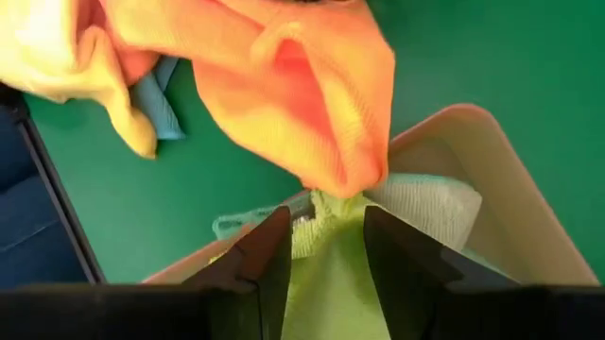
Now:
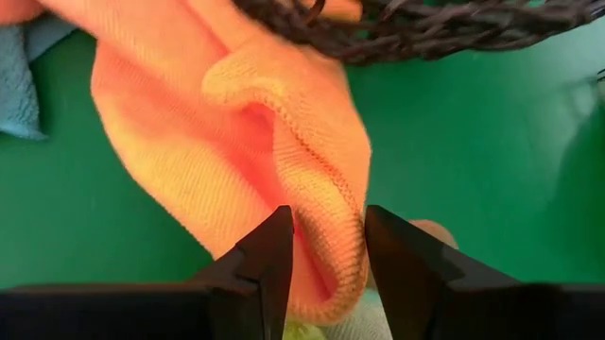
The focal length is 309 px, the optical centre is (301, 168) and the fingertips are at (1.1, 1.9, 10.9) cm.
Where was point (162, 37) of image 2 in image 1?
[223, 39]
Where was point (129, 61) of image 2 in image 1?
[212, 67]
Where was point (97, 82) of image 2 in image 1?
[201, 89]
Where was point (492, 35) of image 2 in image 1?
out of view
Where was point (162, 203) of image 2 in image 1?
[253, 151]
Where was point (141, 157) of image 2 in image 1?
[239, 126]
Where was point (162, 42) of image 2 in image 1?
[226, 44]
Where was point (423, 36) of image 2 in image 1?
out of view
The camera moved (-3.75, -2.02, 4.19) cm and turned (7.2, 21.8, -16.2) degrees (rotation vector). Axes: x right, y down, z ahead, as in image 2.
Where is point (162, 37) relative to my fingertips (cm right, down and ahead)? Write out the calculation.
Match in image 1: (223, 39)
Lens distortion: small
Without the rotation = (223, 39) rotated by (-7.2, -21.8, 16.2) degrees = (129, 30)
Shift in x = 129 - 162 = -33 px
Pixels from centre = 129 - 301 = -172 px
Depth = (focal length * move right - pixels from centre * move ahead) / shift = (309 * (-3.75) - (-172) * 4.19) / (-33) = (-1158.75 - (-720.68)) / (-33) = -438.07 / (-33) = 13.3 cm
Right of the camera = (x - centre x) * depth / focal length = (162 - 301) * 13.3 / 309 = -6.0 cm
Down from the camera = (y - centre y) * depth / focal length = (37 - 168) * 13.3 / 309 = -5.6 cm
From the fingertips = (right, down, depth) - fingertips = (-6.0, -5.6, 13.3) - (1.1, 1.9, 10.9) = (-7.1, -7.5, 2.4) cm
Between the fingers? no
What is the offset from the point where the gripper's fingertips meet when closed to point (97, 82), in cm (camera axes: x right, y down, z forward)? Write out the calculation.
Match in image 1: (201, 89)
Lens distortion: small, but there's too little parallax to triangulate reliably
Depth by eye ≈ 15.7 cm
Right of the camera = (x - centre x) * depth / focal length = (97 - 301) * 15.7 / 309 = -10.4 cm
Down from the camera = (y - centre y) * depth / focal length = (82 - 168) * 15.7 / 309 = -4.4 cm
From the fingertips = (right, down, depth) - fingertips = (-10.4, -4.4, 15.7) - (1.1, 1.9, 10.9) = (-11.5, -6.3, 4.8) cm
Between the fingers? no
